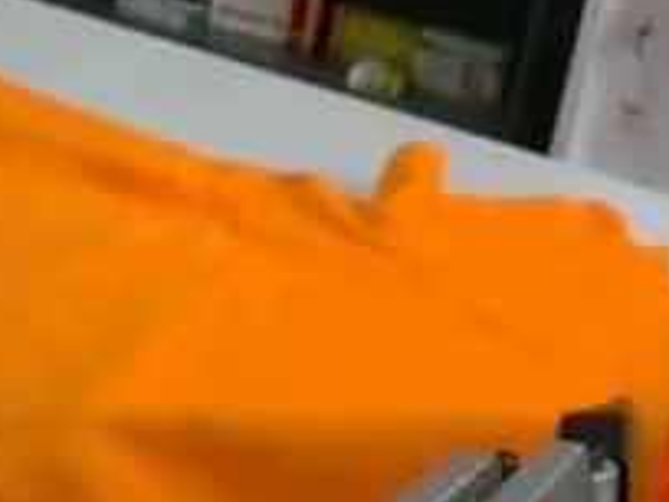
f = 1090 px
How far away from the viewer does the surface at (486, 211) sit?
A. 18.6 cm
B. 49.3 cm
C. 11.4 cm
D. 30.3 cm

B.

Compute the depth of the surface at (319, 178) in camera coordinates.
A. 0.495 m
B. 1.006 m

A.

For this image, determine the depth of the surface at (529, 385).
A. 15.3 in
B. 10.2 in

A.

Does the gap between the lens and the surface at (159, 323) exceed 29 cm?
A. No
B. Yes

B.

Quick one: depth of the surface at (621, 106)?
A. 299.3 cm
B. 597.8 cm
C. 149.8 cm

C.

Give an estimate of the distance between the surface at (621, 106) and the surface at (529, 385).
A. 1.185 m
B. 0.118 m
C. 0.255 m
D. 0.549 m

A.

